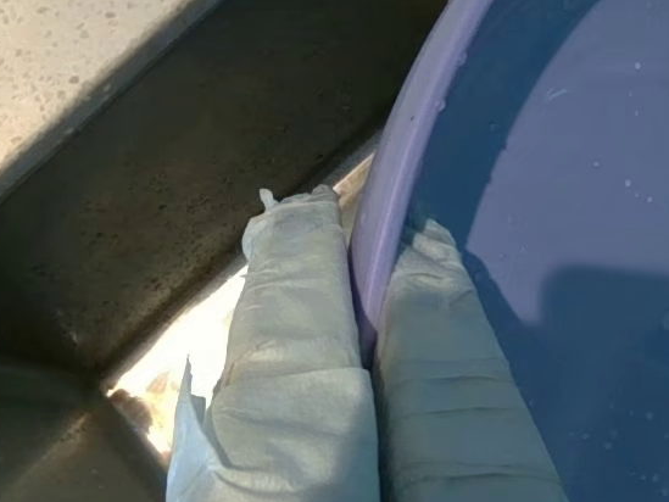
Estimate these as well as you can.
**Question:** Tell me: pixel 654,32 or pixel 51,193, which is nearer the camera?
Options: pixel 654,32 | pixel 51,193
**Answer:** pixel 654,32

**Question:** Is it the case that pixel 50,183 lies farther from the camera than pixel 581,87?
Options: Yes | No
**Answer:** Yes

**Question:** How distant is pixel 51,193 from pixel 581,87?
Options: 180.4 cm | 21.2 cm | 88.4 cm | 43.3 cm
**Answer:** 21.2 cm

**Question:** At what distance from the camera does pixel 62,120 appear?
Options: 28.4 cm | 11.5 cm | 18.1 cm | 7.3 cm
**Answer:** 28.4 cm

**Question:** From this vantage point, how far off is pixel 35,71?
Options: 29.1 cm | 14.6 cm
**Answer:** 29.1 cm

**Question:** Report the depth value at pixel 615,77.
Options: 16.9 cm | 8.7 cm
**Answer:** 16.9 cm

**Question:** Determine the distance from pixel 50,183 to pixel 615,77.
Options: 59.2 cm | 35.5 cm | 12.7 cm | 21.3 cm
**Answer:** 21.3 cm

